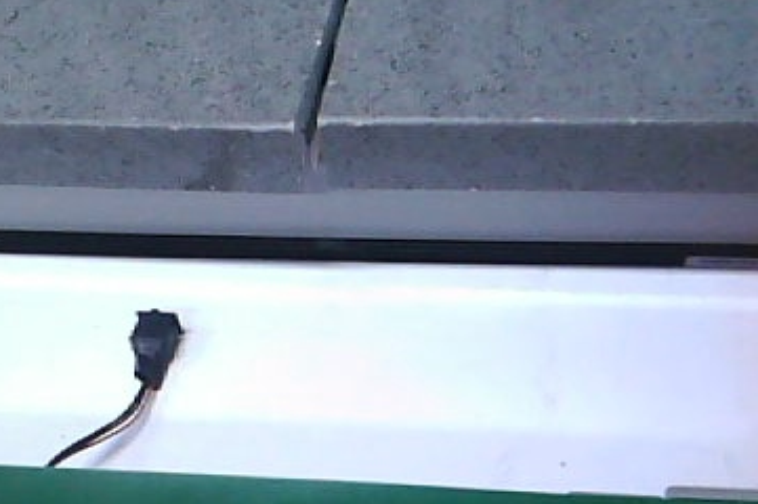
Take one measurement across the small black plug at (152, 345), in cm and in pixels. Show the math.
Physical size ~ 3.6 cm
Endpoints: (139, 381), (164, 314)
Size in the image = sqrt((164 - 139)**2 + (381 - 314)**2) = 72 px
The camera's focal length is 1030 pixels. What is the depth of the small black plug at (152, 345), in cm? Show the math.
Distance from the camera = focal length * physical size / size in the image = 1030 * 3.6 / 72 = 51.5 cm
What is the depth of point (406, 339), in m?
0.50
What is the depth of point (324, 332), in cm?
50.8
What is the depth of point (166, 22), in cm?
51.6
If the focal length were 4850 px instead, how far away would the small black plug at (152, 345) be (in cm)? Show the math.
Distance from the camera = focal length * physical size / size in the image = 4850 * 3.6 / 72 = 242.5 cm
